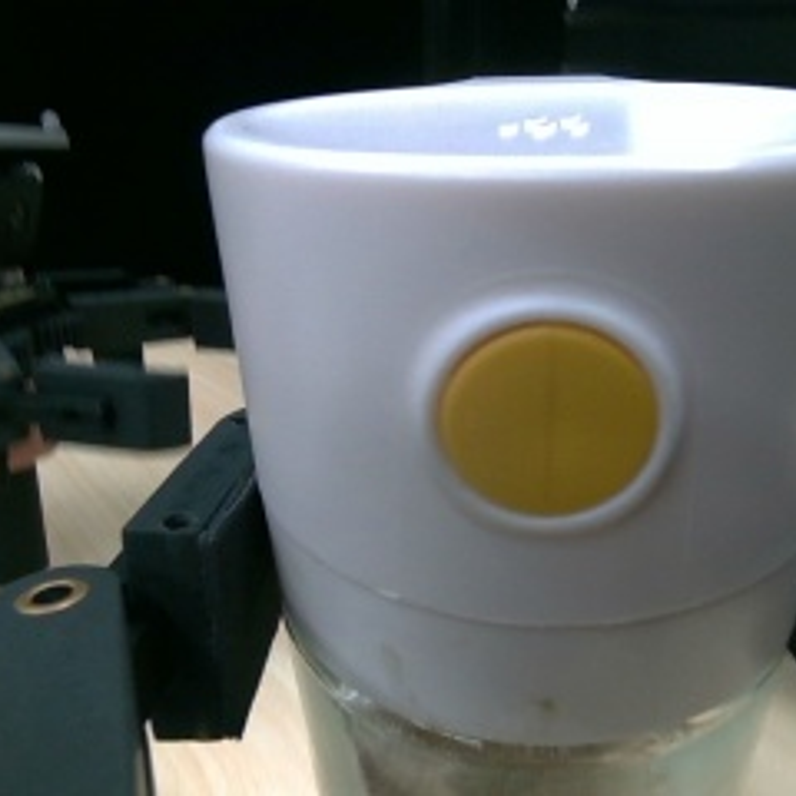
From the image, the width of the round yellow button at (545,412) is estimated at 1.6 centimeters.
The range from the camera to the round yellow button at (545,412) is 5.1 centimeters.
